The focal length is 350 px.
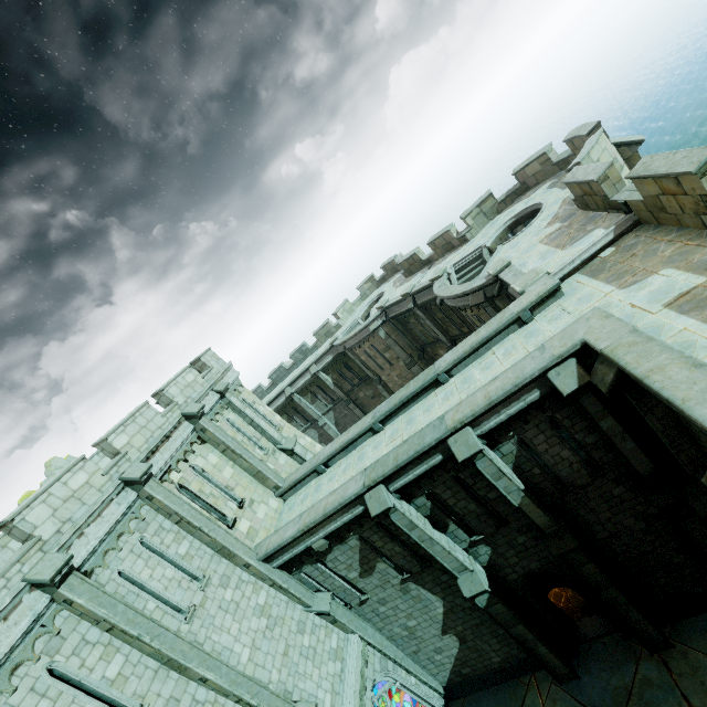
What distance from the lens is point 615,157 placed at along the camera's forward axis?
47.2ft

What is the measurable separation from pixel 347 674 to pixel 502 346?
12.5 metres

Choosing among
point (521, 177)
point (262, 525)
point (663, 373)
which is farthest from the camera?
point (521, 177)

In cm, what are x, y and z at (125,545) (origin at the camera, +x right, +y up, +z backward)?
(-669, -562, -1037)

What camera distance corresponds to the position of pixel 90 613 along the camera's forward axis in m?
8.59

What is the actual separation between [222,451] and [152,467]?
3.14 meters

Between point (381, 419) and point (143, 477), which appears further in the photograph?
point (381, 419)

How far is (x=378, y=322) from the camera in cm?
2772

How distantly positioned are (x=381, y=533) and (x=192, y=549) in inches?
247

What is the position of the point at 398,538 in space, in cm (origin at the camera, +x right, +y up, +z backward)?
(155, -640, -1222)

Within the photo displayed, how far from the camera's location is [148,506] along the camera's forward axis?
37.8ft

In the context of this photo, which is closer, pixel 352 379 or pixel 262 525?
pixel 262 525

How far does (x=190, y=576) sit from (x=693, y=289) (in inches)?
617

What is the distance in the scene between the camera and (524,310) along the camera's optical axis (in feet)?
37.4

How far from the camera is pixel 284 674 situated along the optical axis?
11.1 meters

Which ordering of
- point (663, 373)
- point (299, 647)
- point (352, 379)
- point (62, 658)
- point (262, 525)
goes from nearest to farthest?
point (663, 373)
point (62, 658)
point (299, 647)
point (262, 525)
point (352, 379)

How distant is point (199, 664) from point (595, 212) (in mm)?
18905

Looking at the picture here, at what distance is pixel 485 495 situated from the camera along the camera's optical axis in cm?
1091

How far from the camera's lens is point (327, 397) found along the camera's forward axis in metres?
34.5

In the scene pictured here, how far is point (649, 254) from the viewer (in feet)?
31.5

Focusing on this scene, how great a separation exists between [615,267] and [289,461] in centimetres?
1540

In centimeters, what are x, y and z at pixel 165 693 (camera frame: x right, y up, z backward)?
(-477, -861, -896)
